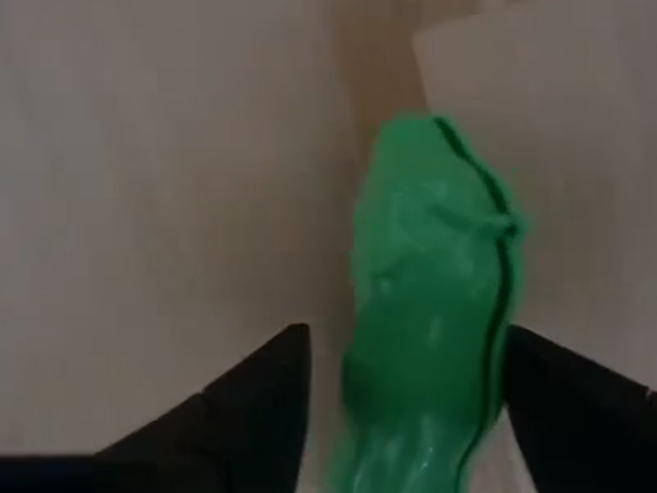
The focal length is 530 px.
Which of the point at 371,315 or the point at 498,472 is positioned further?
the point at 498,472

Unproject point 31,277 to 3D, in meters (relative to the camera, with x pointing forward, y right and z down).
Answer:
(0.116, -0.063, 0.007)

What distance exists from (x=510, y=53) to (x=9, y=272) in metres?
0.11

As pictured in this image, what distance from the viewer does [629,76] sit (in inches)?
4.00

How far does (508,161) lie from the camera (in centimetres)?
10.7

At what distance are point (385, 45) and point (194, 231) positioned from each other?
54mm

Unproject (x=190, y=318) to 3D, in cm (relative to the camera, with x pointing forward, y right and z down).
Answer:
(11.7, -3.0, 1.6)

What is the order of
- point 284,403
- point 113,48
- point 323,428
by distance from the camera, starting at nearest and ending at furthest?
point 284,403 → point 113,48 → point 323,428

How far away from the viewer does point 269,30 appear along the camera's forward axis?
0.10m

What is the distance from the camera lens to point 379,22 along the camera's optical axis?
101 millimetres

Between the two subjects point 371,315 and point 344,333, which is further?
point 344,333

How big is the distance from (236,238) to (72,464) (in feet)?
0.26

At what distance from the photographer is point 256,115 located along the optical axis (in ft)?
0.35

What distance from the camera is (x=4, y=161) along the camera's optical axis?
0.11 metres

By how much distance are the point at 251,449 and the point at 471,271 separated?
0.04 m

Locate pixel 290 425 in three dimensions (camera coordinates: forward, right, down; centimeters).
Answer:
(8.5, -0.6, 2.9)

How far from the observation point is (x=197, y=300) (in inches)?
4.58

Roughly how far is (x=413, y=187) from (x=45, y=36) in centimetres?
7.5

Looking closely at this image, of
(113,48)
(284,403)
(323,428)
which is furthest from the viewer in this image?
(323,428)

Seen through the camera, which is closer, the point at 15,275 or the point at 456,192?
the point at 456,192

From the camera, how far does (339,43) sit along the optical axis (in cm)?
10.2

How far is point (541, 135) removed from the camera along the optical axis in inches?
4.14
